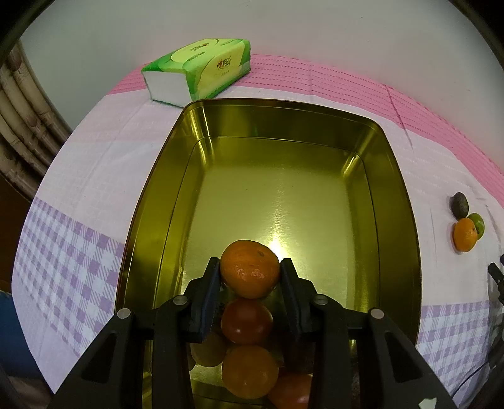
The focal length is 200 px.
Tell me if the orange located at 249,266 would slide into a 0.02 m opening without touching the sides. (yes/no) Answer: No
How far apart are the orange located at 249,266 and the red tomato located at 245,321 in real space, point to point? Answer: 3.3 cm
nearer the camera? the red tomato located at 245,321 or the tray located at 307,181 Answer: The red tomato
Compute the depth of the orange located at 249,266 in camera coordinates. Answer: 10.1 cm
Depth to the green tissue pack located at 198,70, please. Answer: 17.1 cm
